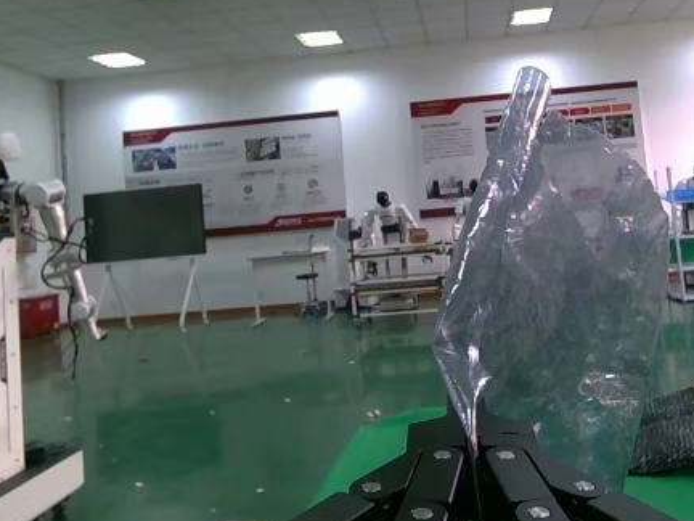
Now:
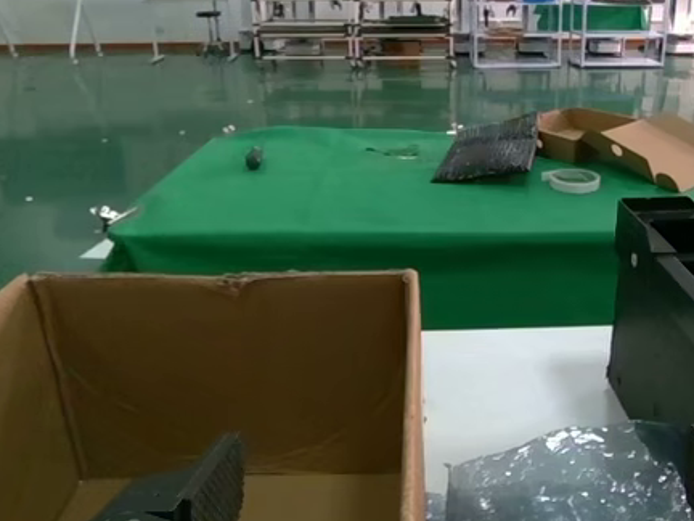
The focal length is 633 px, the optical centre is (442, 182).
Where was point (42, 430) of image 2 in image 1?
out of view
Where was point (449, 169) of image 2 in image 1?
[641, 458]
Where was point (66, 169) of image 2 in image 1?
[173, 447]
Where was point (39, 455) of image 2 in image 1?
out of view
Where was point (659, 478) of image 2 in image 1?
out of view
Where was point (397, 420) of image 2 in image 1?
out of view
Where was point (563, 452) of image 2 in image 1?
out of view
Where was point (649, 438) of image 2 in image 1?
out of view
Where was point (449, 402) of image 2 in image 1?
out of view
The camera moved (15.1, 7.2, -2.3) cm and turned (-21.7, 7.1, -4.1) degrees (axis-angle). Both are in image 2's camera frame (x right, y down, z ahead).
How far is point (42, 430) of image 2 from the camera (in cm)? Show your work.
In image 1: out of view, so can't triangulate
Estimated depth ~ 39.4 cm
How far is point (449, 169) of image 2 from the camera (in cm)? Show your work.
In image 1: (641, 458)
Lens distortion: small
Corrected for the turn = (641, 458) rotated by (21.7, -7.1, 4.1) degrees = (534, 208)
Disparity in x = 534 - 449 = 85 px
Pixels from centre = 534 - 442 = 92 px
Depth = (focal length * move right - pixels from centre * move ahead) / disparity = (633 * 15.1 - 92 * (-2.3)) / 85 = (9558.3 - (-211.6)) / 85 = 9769.9 / 85 = 114.9 cm
